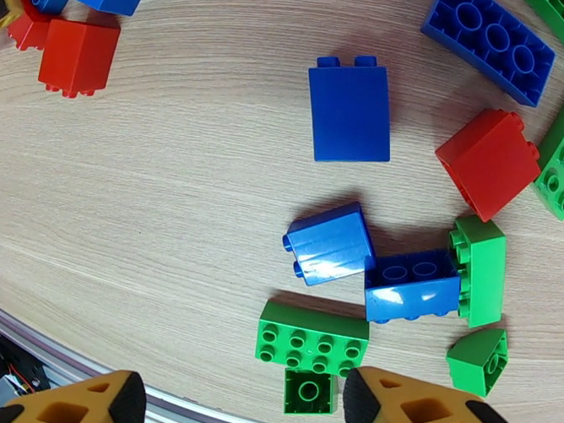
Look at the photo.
If someone who confuses left with right were asked to point at the object on the right here, which would they point at, the long green lego at (306, 339) or the red lego at (78, 52)?
The red lego.

In a horizontally mirrored copy of this shot, the red lego at (78, 52) sits on which side of the long green lego at (306, 339), right or left?
Right.

